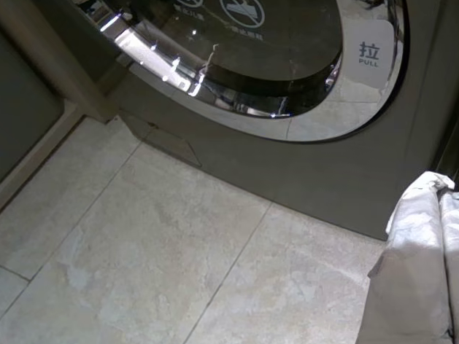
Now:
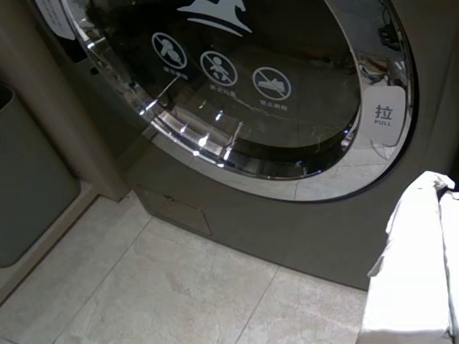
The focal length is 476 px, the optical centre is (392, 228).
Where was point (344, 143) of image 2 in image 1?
[329, 82]
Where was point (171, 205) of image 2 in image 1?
[156, 132]
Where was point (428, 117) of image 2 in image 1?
[421, 60]
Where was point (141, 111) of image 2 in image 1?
[102, 28]
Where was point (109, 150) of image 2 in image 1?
[87, 68]
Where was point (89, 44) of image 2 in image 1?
out of view
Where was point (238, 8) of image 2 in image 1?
out of view
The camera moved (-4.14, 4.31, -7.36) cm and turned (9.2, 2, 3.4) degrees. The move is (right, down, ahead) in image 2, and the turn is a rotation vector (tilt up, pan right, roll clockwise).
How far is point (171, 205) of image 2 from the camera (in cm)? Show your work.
In image 1: (156, 132)
Lens distortion: small
Without the rotation = (156, 132) rotated by (-9.2, -2, -3.4) degrees = (136, 223)
Disparity in x = 136 - 171 = -35 px
Pixels from centre = 136 - 392 = -256 px
Depth = (focal length · move right - pixels from centre · move ahead) / disparity = (476 · (-4.14) - (-256) · (-7.36)) / (-35) = (-1970.64 - 1884.16) / (-35) = -3854.8 / (-35) = 110.1 cm
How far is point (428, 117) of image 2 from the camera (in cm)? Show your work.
In image 1: (421, 60)
Lens distortion: small
Without the rotation = (421, 60) rotated by (-9.2, -2, -3.4) degrees = (396, 141)
Disparity in x = 396 - 428 = -32 px
Pixels from centre = 396 - 392 = 4 px
Depth = (focal length · move right - pixels from centre · move ahead) / disparity = (476 · (-4.14) - 4 · (-7.36)) / (-32) = (-1970.64 - (-29.44)) / (-32) = -1941.2 / (-32) = 60.7 cm
